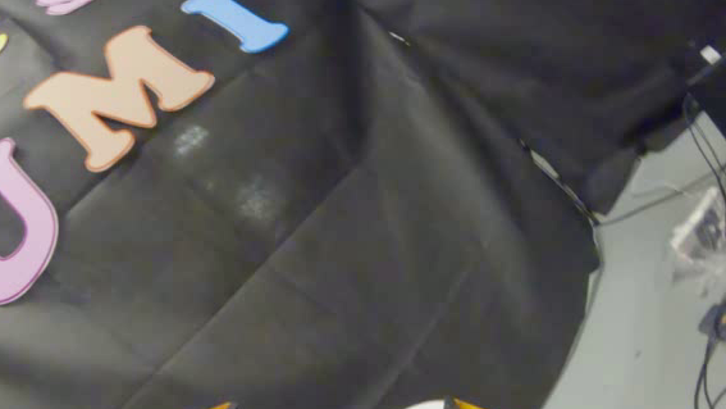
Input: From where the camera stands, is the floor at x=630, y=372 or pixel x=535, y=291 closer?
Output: The floor at x=630, y=372
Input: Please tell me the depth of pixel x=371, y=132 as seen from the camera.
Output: 93.1 cm
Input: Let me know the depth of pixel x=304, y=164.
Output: 83.2 cm
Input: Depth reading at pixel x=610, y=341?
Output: 70.8 cm
